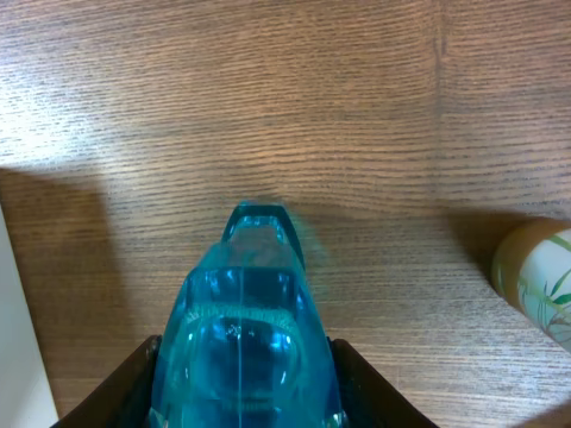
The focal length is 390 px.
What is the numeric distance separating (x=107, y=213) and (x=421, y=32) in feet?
0.592

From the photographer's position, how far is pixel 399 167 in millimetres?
191

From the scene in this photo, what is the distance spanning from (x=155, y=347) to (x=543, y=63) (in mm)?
200

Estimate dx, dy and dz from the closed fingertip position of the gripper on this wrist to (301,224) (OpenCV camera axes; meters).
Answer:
(0.016, -0.029, 0.103)

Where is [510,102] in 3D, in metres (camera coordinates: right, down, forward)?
(0.103, -0.051, 0.185)

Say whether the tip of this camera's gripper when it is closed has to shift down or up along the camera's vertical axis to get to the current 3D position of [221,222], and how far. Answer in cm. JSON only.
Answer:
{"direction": "up", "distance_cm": 3.0}

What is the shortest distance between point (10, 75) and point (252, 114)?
133 millimetres

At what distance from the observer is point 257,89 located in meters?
0.189

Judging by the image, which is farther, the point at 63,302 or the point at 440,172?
the point at 63,302

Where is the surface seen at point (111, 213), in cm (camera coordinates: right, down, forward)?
(-9.4, 0.0, 20.2)

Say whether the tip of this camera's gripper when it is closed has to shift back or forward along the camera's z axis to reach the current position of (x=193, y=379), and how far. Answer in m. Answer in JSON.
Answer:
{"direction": "back", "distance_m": 0.027}

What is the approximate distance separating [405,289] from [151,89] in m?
0.164

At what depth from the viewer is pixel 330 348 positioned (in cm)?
8.4

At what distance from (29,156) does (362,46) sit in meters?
0.183

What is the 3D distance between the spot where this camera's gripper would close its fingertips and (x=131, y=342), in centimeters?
14.8

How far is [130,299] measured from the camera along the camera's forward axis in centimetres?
20.9

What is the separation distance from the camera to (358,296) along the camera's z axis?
20.2cm

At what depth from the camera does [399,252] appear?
0.198m

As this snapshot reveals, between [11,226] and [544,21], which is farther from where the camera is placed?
[11,226]

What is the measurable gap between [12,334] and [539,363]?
0.275 m

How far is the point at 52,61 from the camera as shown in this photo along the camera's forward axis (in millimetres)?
191

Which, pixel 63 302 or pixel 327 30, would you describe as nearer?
pixel 327 30

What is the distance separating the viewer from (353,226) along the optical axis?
0.645ft

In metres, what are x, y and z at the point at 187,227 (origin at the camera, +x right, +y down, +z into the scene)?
(-0.052, 0.007, 0.201)

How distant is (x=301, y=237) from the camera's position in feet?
0.653
